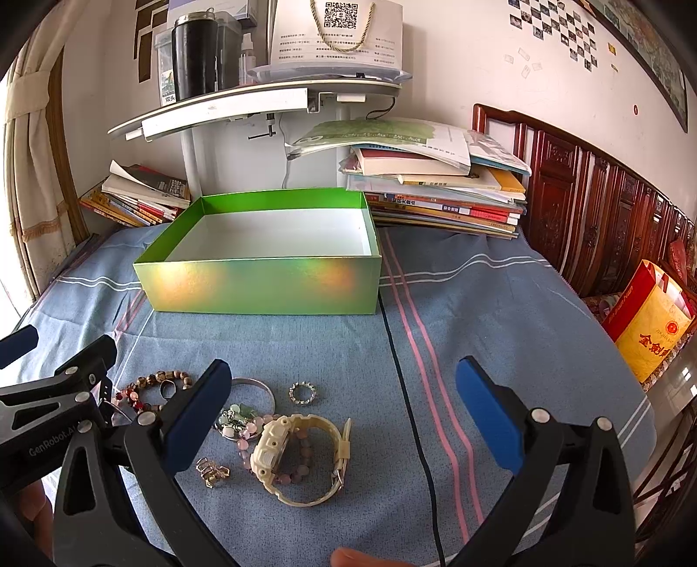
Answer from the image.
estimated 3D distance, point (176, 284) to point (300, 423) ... 197 mm.
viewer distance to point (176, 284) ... 248 mm.
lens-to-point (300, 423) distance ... 162 mm.
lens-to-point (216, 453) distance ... 158 mm.
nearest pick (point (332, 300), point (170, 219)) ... Point (332, 300).
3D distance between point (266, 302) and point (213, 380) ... 186 mm.
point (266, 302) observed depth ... 268 mm.
